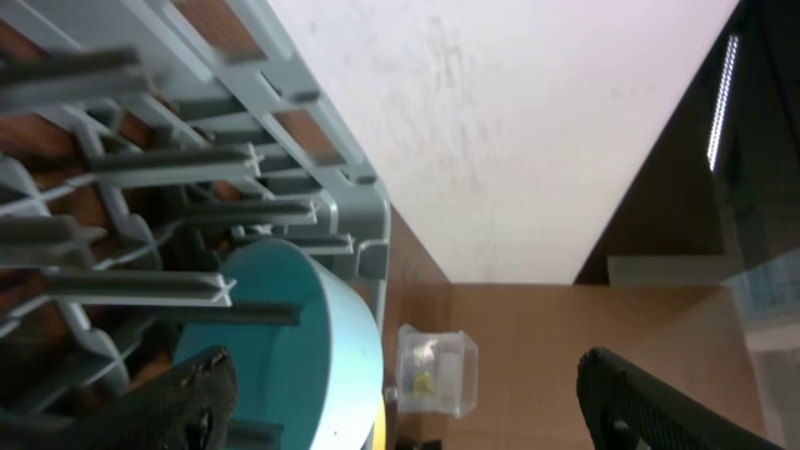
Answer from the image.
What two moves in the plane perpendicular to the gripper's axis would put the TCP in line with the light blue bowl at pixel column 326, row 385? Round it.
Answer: left: 3 centimetres / down: 5 centimetres
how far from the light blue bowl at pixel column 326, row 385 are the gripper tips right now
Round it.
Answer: approximately 7 centimetres
